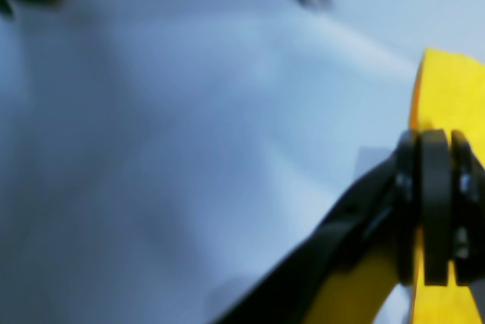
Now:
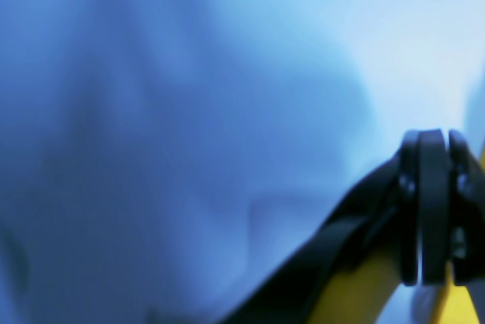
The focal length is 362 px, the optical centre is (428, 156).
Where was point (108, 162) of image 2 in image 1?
out of view
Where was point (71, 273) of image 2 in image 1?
out of view
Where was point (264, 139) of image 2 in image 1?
out of view
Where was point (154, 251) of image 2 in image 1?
out of view
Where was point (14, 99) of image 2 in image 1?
out of view
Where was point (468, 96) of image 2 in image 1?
out of view
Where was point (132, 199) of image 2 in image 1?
out of view
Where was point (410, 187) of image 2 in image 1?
on the gripper
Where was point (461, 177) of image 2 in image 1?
on the gripper
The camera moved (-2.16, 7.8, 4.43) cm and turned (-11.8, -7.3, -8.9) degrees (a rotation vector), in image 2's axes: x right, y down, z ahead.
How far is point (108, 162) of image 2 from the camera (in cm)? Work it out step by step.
Match in image 1: out of view, so can't triangulate
Depth ≈ 19.7 cm
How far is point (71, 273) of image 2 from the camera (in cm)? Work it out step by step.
Match in image 1: out of view, so can't triangulate
Depth ≈ 19.9 cm
